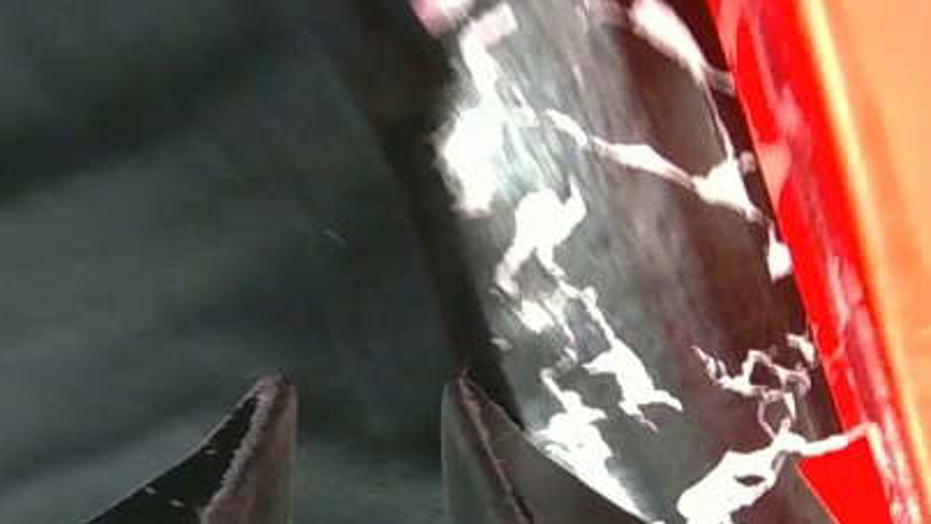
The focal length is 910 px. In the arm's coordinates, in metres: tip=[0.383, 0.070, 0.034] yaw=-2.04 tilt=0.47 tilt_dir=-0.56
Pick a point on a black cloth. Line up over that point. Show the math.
Black cloth: at (21, 21)
Going straight down, the gripper lands at: (361, 333)
Offset right in the image ≈ -0.054 m
Offset up in the image ≈ 0.059 m
Image right, in the arm's axes = (cos(yaw), sin(yaw)) = (cos(-2.04), sin(-2.04)) = (-0.452, -0.892)
Image up, in the arm's axes = (-sin(yaw), cos(yaw)) = (0.892, -0.452)
Move = offset right * image right + offset up * image up = -0.054 * (-0.452, -0.892) + 0.059 * (0.892, -0.452) = (0.077, 0.022) m
Goal = tip + move = (0.383, 0.070) + (0.077, 0.022) = (0.460, 0.092) m
Length of the move = sqrt(0.077^2 + 0.022^2) = 0.080 m
Lined up to begin with (within 0.02 m)? 0.080 >= 0.02, so no
